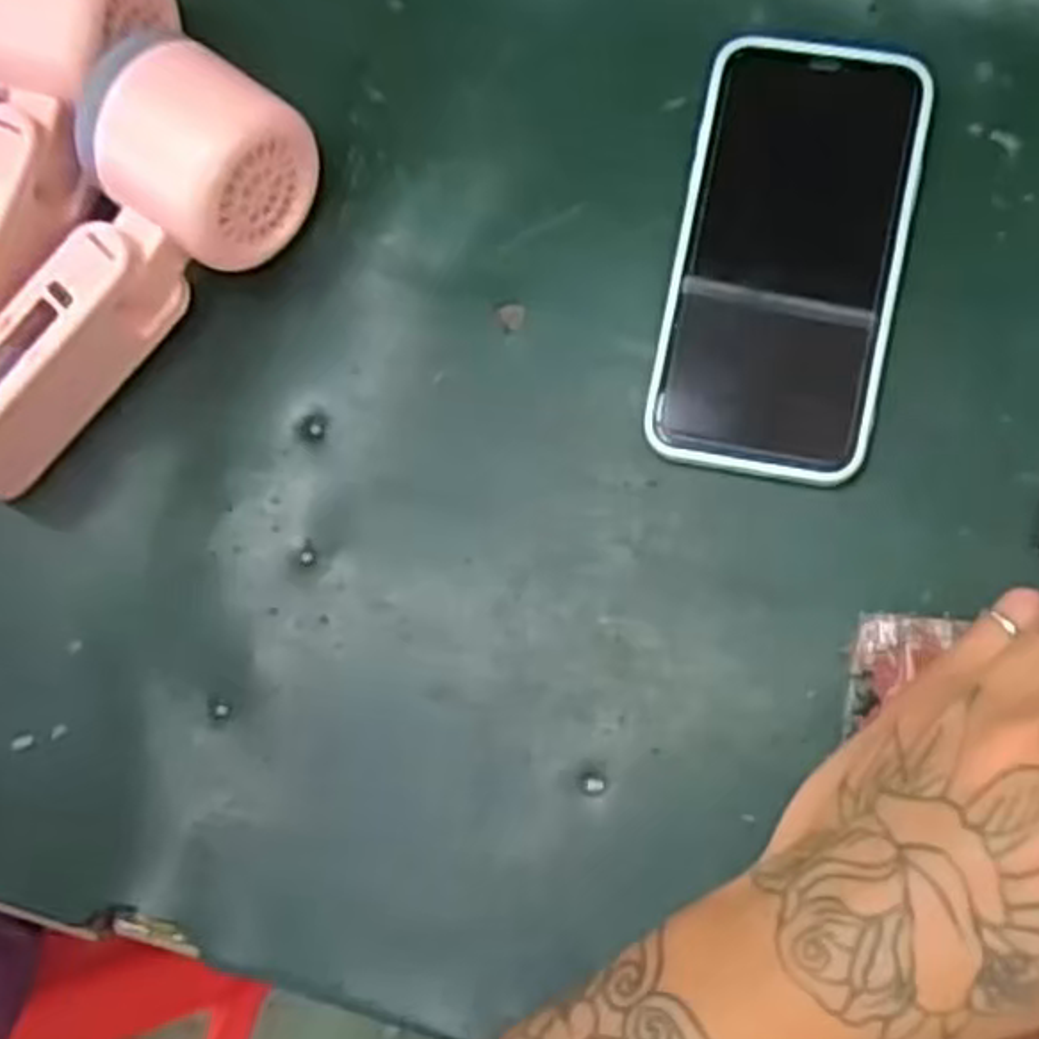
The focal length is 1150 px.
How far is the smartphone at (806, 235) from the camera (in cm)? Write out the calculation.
Opposite edges: (832, 46), (747, 474)
Actual size across the view ≈ 14.6 cm
Size in the image = √((832 − 747)² + (474 − 46)²) = 436 px
Depth = focal length × actual size ÷ size in the image = 1150 × 14.6 ÷ 436 = 38.5 cm
